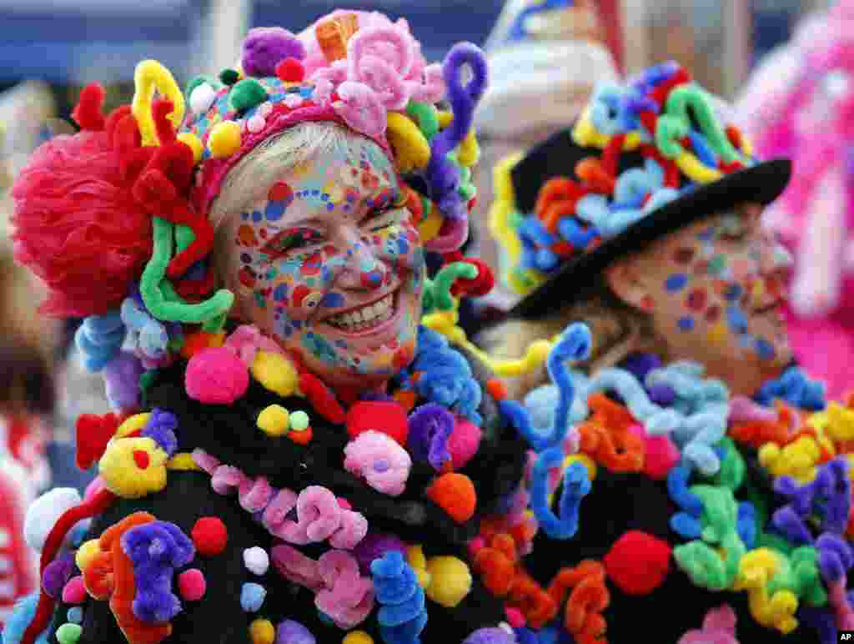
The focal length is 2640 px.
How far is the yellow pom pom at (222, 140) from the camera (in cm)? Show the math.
Endpoints: (225, 120), (225, 158)
Actual size ≈ 2.6 cm
Size in the image = 158 - 120 = 38 px
Depth = focal length × actual size / size in the image = 2640 × 2.6 / 38 = 180.6 cm
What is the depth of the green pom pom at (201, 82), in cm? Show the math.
Endpoints: (185, 92), (219, 81)
Actual size ≈ 2.6 cm
Size in the image = √((219 - 185)² + (92 - 81)²) = 36 px
Depth = focal length × actual size / size in the image = 2640 × 2.6 / 36 = 190.7 cm
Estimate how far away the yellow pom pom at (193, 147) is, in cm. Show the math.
Endpoints: (179, 132), (200, 160)
Actual size ≈ 2.5 cm
Size in the image = √((200 - 179)² + (160 - 132)²) = 35 px
Depth = focal length × actual size / size in the image = 2640 × 2.5 / 35 = 188.6 cm
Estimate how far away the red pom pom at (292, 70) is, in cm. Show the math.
Endpoints: (276, 70), (305, 70)
Actual size ≈ 2.1 cm
Size in the image = 305 - 276 = 29 px
Depth = focal length × actual size / size in the image = 2640 × 2.1 / 29 = 191.2 cm
